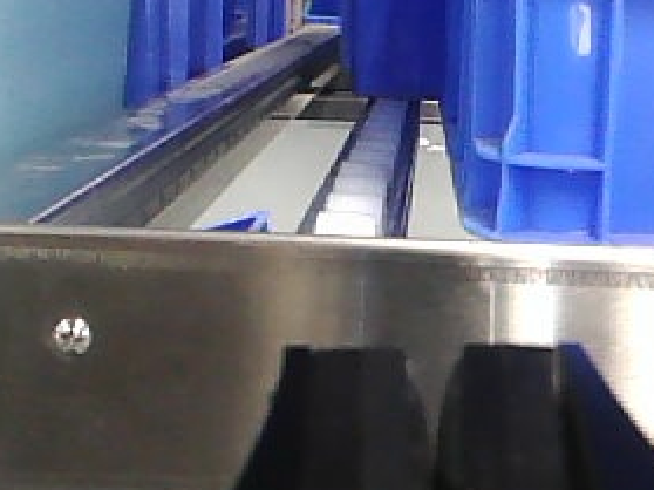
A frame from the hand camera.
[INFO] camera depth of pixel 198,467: 304 mm
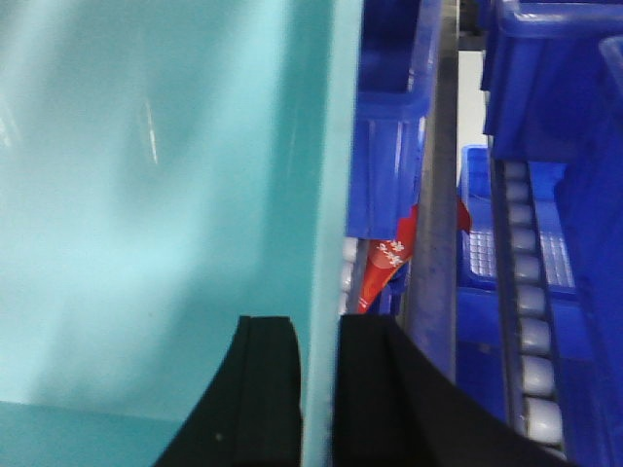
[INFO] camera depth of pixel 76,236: 217 mm
